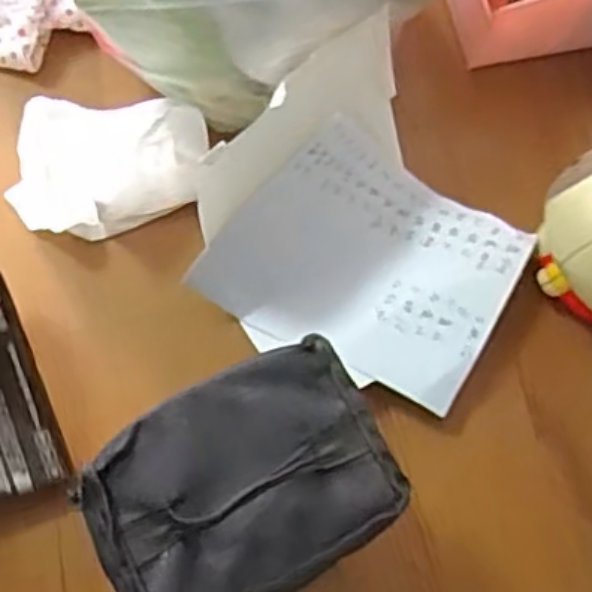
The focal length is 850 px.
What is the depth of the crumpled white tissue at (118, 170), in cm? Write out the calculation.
Edges: (17, 156), (208, 156)
Physical size: about 13.2 cm
Size in the image = 208 - 17 = 191 px
Depth = focal length * physical size / size in the image = 850 * 13.2 / 191 = 58.7 cm
